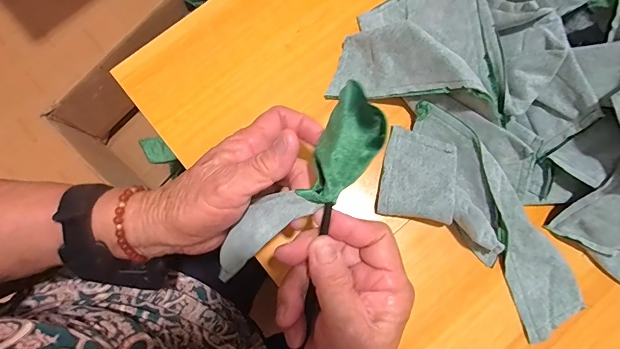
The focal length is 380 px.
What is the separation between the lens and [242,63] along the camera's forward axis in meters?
0.37

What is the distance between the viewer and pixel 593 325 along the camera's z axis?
33.5 centimetres

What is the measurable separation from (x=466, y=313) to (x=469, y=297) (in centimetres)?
1.5

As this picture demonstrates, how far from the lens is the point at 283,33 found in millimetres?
378

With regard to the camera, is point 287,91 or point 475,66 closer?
point 475,66

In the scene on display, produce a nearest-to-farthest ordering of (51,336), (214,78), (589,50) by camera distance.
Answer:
(51,336) < (589,50) < (214,78)

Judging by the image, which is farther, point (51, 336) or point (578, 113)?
point (578, 113)

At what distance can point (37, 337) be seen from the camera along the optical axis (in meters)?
0.23

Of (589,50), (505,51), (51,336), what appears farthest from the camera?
(505,51)

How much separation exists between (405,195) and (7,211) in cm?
30.0

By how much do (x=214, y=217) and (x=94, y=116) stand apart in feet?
2.17

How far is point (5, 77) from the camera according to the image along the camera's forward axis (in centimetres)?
93.7

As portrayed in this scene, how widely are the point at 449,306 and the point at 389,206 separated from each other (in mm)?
106

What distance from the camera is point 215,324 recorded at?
0.38 metres

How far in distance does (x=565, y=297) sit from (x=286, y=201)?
0.876ft

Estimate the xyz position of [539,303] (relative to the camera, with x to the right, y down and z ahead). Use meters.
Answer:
(0.202, 0.114, 0.330)

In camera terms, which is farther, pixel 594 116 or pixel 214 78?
pixel 214 78

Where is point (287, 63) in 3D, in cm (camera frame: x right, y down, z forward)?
(-2.3, -11.0, 37.5)

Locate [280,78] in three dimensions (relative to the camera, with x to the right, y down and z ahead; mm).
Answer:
(-30, -95, 374)

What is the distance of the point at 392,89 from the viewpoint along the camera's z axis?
0.35 meters

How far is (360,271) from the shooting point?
25.8cm

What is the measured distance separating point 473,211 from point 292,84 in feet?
0.67

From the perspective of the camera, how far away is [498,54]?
31.2 centimetres
